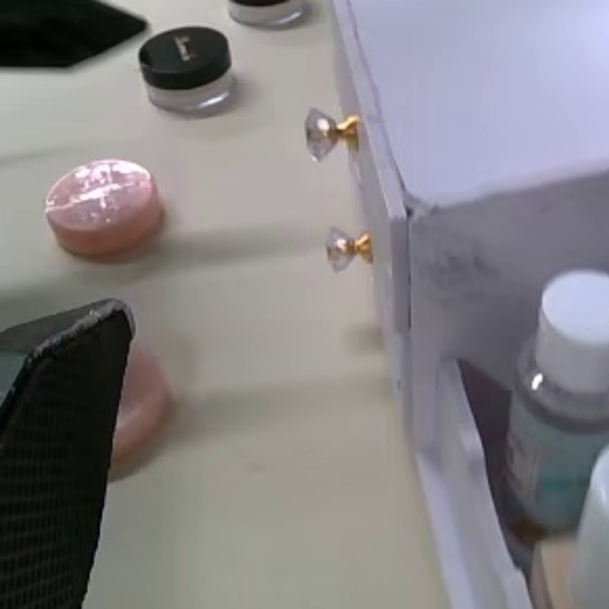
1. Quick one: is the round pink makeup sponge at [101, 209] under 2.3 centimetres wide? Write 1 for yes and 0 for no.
0
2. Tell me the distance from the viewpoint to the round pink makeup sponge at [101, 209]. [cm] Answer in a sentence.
Along the camera's viewing axis, the round pink makeup sponge at [101, 209] is 39.3 centimetres out.
